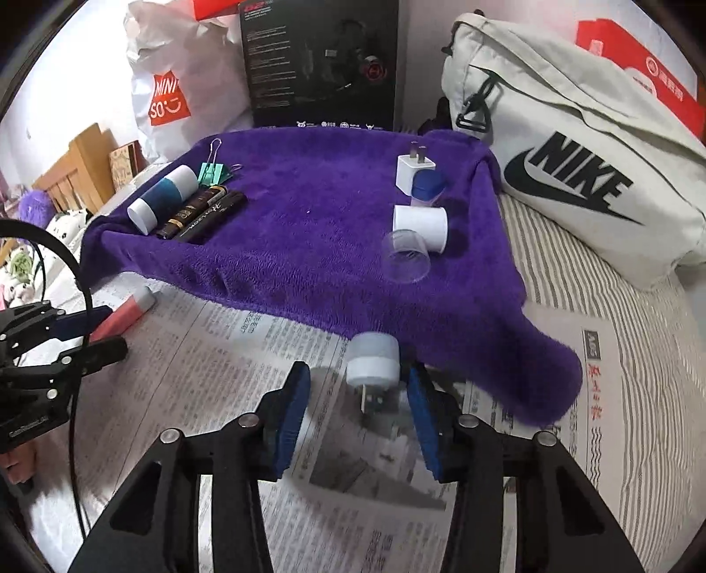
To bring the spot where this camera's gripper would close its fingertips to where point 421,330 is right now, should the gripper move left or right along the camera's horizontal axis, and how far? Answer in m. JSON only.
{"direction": "right", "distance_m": 0.026}

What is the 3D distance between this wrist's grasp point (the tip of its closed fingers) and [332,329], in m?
0.027

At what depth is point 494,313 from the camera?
0.327 ft

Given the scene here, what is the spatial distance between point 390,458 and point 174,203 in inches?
10.64

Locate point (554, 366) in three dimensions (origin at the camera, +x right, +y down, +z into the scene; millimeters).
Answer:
(83, 28, 91)

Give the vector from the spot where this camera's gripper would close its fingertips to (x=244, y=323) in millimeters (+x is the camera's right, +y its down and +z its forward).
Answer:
(-66, -23, 15)

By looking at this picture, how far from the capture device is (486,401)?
11.5 centimetres

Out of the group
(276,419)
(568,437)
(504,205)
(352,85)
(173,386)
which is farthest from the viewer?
(352,85)

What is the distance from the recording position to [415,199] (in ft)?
0.566

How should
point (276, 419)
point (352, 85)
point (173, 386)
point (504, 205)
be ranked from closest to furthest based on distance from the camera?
point (276, 419), point (173, 386), point (504, 205), point (352, 85)

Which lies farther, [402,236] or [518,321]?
[402,236]

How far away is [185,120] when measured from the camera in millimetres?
256

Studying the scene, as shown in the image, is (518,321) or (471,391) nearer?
(518,321)

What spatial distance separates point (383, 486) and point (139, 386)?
0.145 metres

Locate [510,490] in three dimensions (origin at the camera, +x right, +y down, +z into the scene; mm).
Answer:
(69, 86, 86)

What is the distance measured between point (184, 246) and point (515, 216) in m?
0.261

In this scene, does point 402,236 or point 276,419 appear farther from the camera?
point 402,236

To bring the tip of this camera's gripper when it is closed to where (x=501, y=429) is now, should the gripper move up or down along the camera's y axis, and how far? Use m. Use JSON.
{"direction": "down", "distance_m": 0.025}

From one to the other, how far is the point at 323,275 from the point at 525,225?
0.194m

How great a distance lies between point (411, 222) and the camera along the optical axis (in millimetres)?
151

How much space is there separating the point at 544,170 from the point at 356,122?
0.777 feet

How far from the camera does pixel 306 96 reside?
0.909 feet

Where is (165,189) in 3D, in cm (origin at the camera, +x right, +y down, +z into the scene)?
(-18.2, -10.4, 19.1)

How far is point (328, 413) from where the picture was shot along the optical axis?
115mm

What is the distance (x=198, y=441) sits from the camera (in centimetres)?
6.2

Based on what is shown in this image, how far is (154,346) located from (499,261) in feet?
0.675

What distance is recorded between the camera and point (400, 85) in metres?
0.271
